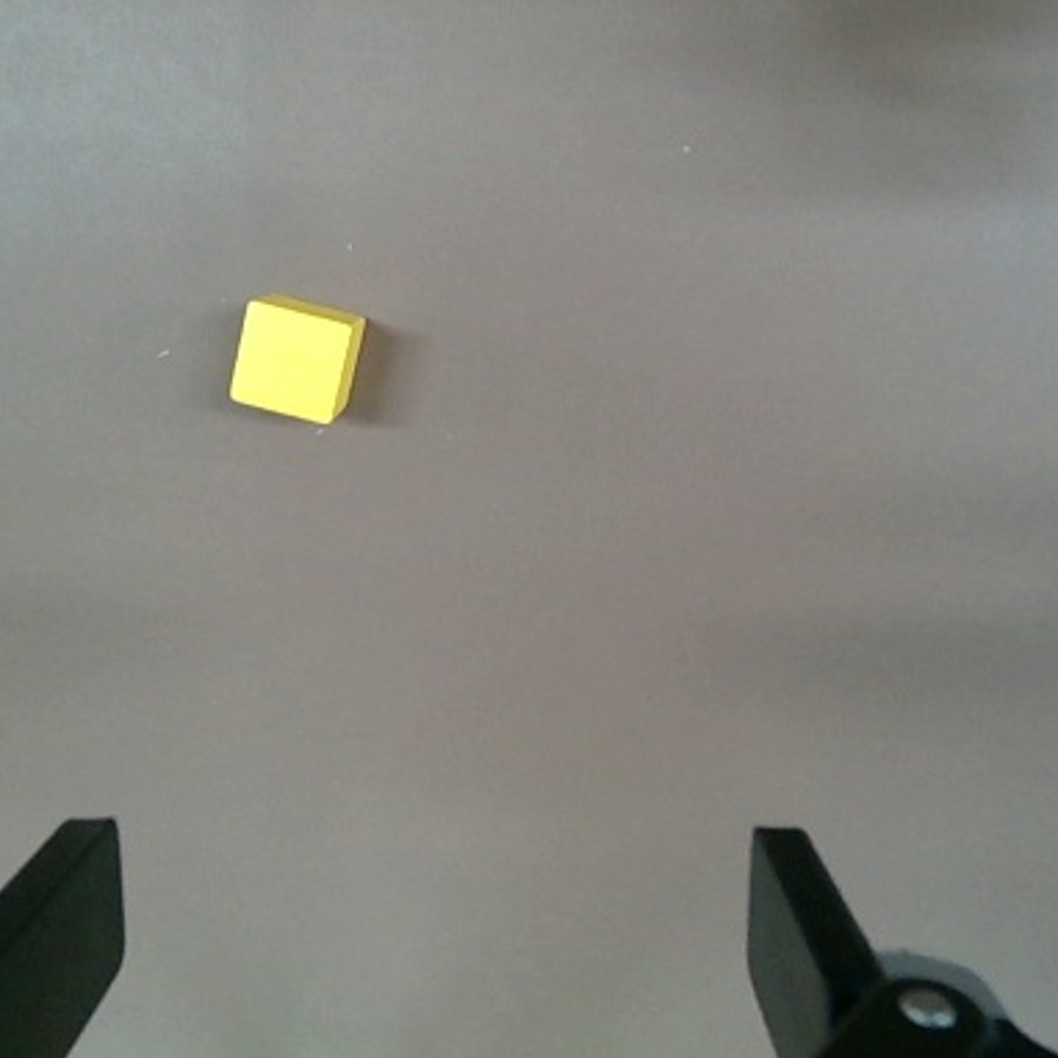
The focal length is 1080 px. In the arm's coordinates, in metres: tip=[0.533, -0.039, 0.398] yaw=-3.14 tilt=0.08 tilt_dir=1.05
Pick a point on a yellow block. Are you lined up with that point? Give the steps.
Yellow block: pixel (297, 347)
Going straight down, the gripper lands at: (519, 434)
Offset right in the picture ≈ -0.103 m
Offset up in the picture ≈ 0.050 m
Picture right, in the arm's axes = (cos(yaw), sin(yaw)) = (cos(-3.14), sin(-3.14)) = (-1.000, -0.002)
Picture up, in the arm's axes = (-sin(yaw), cos(yaw)) = (0.002, -1.000)
Move = offset right × picture right + offset up × picture up = -0.103 × (-1.000, -0.002) + 0.050 × (0.002, -1.000) = (0.103, -0.050) m
Target = tip + move = (0.533, -0.039) + (0.103, -0.050) = (0.636, -0.089) m
Distance to move = √(0.103² + (-0.050)²) = 0.114 m
Lined up (within 0.02 m)? 0.114 ≥ 0.02, so no
